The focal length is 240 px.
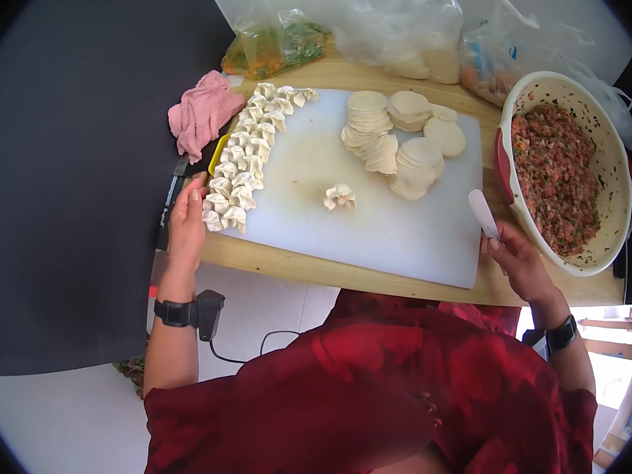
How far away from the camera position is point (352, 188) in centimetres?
35.0

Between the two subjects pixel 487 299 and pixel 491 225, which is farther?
pixel 487 299

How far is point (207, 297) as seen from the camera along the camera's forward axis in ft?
1.005

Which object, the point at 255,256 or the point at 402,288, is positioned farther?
the point at 255,256

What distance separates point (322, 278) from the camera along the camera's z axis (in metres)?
0.357

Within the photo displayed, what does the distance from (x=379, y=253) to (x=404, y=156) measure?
144mm

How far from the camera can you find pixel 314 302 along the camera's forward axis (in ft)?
3.546

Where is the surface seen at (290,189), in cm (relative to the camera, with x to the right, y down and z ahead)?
(-3.9, -7.3, 37.0)

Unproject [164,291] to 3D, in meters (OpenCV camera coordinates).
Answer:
(-0.207, 0.075, 0.280)

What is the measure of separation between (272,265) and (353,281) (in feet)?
0.410

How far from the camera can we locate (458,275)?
30.0cm

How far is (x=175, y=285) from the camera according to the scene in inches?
11.21

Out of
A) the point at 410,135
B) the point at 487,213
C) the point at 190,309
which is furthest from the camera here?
the point at 410,135

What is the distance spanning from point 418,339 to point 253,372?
6.93 inches

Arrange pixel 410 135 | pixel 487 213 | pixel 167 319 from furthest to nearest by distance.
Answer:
1. pixel 410 135
2. pixel 167 319
3. pixel 487 213

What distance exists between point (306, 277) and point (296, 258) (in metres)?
0.033

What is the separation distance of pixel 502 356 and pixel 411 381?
9.5 cm

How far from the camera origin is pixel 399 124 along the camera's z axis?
344mm

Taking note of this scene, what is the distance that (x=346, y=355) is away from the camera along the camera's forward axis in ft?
0.712

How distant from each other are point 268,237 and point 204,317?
0.155 meters

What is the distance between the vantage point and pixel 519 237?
230mm

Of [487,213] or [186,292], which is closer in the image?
[487,213]

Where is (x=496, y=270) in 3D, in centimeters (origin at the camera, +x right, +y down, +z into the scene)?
(28.1, 5.3, 30.1)
